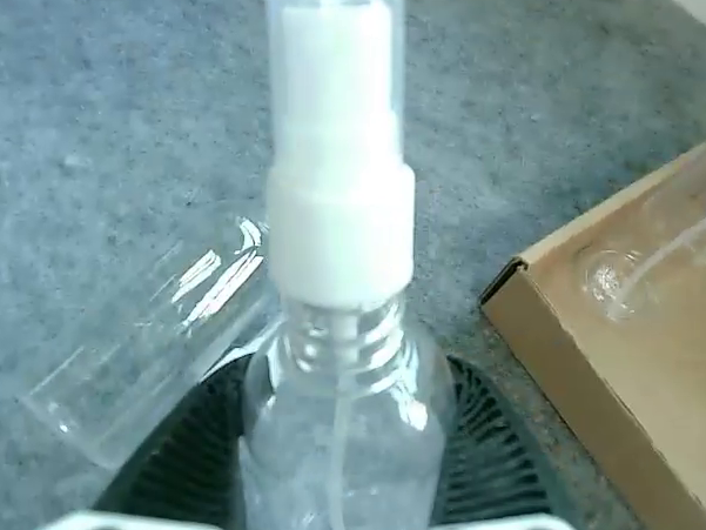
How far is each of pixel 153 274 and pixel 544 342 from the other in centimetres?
15.1

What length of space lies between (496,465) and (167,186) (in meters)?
0.185

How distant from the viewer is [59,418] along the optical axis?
0.180m

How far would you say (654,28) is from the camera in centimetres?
34.1

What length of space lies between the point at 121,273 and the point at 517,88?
0.223m

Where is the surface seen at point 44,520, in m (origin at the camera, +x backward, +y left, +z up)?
(-0.166, 0.096, -0.079)

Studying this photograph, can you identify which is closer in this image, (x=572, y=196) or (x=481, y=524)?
(x=481, y=524)

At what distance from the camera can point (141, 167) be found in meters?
0.230

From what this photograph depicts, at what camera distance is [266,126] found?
0.822 feet

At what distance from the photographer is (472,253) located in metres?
0.237

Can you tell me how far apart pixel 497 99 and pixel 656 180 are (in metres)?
0.098

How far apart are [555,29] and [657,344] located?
0.660 ft

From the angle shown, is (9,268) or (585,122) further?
(585,122)

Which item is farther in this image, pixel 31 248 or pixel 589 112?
pixel 589 112

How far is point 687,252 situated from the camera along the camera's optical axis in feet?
0.842

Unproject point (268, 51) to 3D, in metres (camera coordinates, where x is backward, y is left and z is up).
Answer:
(-0.273, 0.043, 0.109)

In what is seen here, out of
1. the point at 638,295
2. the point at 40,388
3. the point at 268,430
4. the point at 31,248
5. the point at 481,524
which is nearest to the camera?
the point at 481,524

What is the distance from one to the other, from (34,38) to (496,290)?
9.52 inches

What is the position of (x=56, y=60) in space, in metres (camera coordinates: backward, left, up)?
(-0.249, 0.137, 0.094)

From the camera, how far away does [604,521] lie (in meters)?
0.192

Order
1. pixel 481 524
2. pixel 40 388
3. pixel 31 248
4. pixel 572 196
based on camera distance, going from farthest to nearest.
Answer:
pixel 572 196 → pixel 31 248 → pixel 40 388 → pixel 481 524

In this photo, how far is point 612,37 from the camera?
32.9 centimetres

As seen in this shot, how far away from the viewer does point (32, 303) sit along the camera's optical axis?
0.643ft
